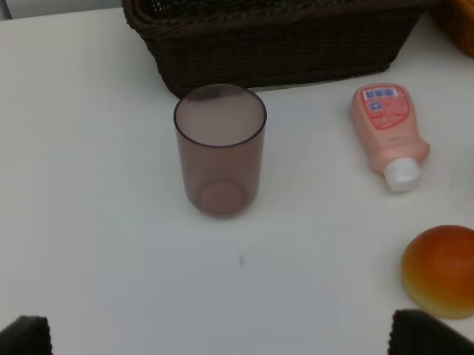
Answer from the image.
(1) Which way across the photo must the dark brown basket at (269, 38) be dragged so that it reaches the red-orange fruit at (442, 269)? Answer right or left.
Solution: right
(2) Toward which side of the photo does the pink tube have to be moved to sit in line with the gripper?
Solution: left
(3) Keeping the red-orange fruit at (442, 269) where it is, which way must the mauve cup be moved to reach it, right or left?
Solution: right
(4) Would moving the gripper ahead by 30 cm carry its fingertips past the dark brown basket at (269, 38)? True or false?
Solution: false
